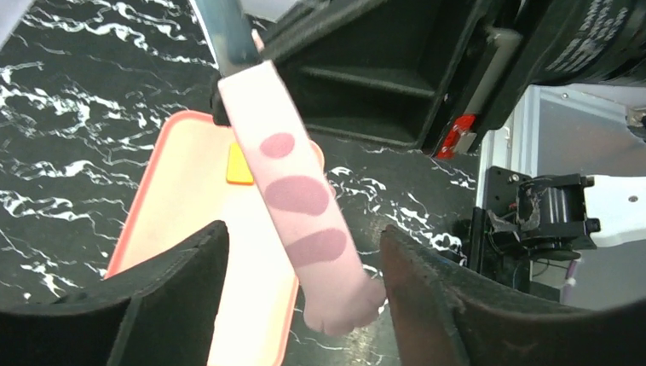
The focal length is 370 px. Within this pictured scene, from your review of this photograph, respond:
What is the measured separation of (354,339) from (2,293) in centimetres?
41.0

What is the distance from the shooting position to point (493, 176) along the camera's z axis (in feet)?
1.777

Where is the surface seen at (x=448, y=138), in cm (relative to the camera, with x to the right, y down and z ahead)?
(4.7, -1.7, 14.0)

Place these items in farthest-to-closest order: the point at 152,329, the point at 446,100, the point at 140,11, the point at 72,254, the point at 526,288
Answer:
the point at 140,11
the point at 526,288
the point at 72,254
the point at 446,100
the point at 152,329

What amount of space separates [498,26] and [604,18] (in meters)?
0.040

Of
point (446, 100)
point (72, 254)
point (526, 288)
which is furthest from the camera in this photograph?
point (526, 288)

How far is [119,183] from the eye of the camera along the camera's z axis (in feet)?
1.511

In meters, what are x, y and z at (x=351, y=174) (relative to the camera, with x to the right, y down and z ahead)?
(0.039, -0.012, 0.515)

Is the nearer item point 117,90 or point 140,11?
point 117,90

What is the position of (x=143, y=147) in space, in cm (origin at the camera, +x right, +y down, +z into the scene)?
(-24.0, -4.8, 48.1)

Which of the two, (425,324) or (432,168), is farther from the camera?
(432,168)

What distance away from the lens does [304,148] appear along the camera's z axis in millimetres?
100

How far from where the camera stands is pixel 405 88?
131 mm

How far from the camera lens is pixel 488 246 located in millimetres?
504

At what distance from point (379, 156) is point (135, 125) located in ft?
1.115

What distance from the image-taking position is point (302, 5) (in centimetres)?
12.8

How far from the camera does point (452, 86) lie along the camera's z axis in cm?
13.0

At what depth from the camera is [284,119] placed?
0.328 ft

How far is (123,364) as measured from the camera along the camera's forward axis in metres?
0.064

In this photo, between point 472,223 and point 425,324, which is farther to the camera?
point 472,223

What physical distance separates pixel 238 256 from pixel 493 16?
0.397 meters

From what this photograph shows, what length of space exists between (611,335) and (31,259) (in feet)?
1.755

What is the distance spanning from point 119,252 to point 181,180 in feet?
0.370
